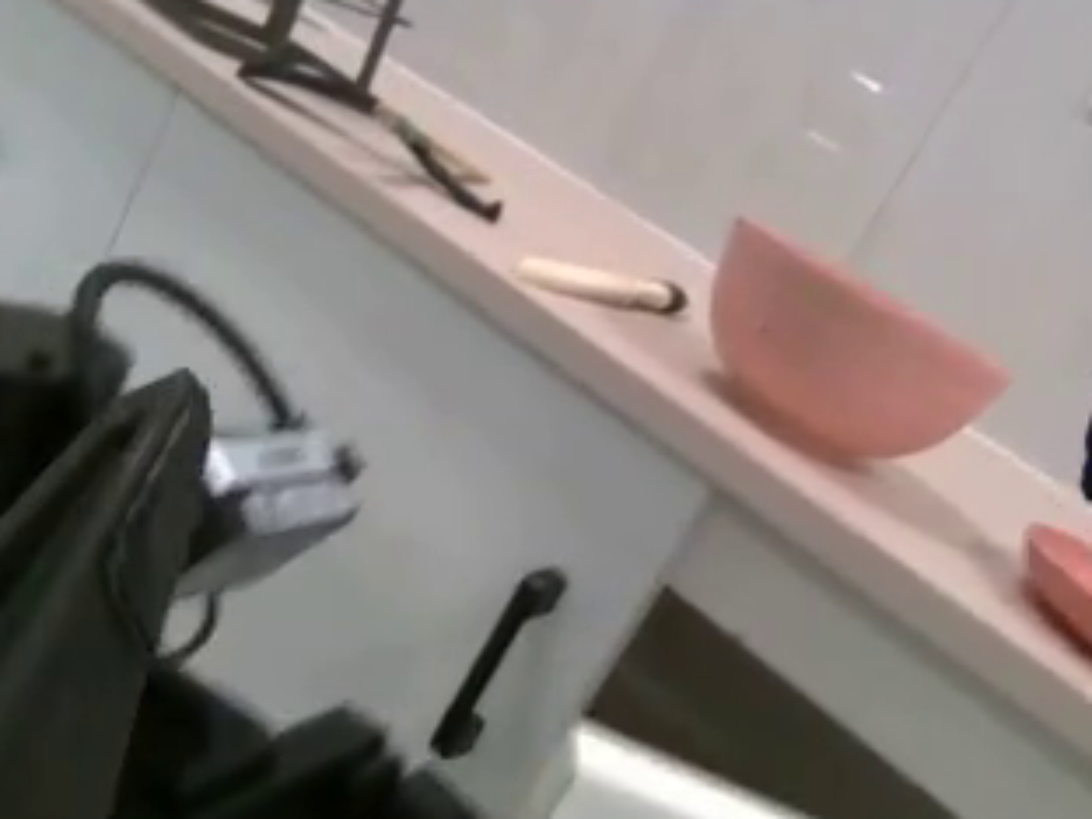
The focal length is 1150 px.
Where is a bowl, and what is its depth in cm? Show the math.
Location: (855, 383)
Endpoints: (710, 290), (945, 436)
Size in the image = sqrt((945 - 710)^2 + (436 - 290)^2) = 277 px
True size: about 12.2 cm
Depth = focal length * true size / size in the image = 1150 * 12.2 / 277 = 50.6 cm
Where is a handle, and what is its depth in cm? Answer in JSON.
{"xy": [537, 593], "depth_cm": 48.5}
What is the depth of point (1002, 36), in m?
0.978
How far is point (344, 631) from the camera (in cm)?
56.5
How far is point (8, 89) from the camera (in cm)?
73.1
